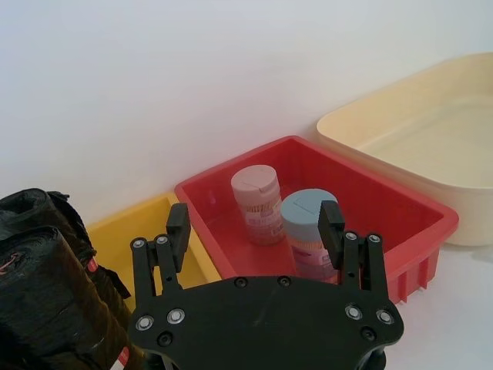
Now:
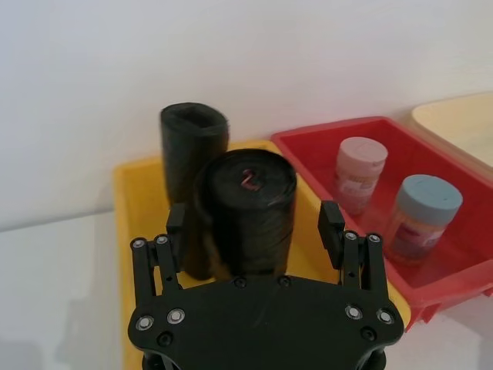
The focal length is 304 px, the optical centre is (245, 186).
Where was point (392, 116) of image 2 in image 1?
[299, 133]
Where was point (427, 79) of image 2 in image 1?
[323, 89]
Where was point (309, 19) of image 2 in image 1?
[162, 75]
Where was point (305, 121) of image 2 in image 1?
[203, 164]
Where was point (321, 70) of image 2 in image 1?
[198, 114]
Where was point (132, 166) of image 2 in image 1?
hidden
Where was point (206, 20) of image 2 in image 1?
[53, 106]
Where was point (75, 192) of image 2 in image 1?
out of view
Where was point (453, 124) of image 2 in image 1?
[373, 122]
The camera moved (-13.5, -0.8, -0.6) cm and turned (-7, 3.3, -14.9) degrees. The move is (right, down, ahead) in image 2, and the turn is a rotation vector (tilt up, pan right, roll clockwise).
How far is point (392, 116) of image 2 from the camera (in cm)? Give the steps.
Match in image 1: (299, 133)
Lens distortion: small
Without the rotation = (299, 133) rotated by (7, -3.3, 14.9) degrees = (299, 109)
Disparity in x = 299 - 392 = -93 px
Pixels from centre = 299 - 245 = 54 px
Depth = (focal length * move right - pixels from centre * move ahead) / disparity = (304 * (-13.5) - 54 * (-0.6)) / (-93) = (-4104 - (-32.4)) / (-93) = -4071.6 / (-93) = 43.8 cm
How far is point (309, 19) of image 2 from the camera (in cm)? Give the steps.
Match in image 1: (162, 75)
Lens distortion: small
Without the rotation = (162, 75) rotated by (7, -3.3, 14.9) degrees = (176, 7)
Disparity in x = 176 - 309 = -133 px
Pixels from centre = 176 - 245 = -69 px
Depth = (focal length * move right - pixels from centre * move ahead) / disparity = (304 * (-13.5) - (-69) * (-0.6)) / (-133) = (-4104 - 41.4) / (-133) = -4145.4 / (-133) = 31.2 cm
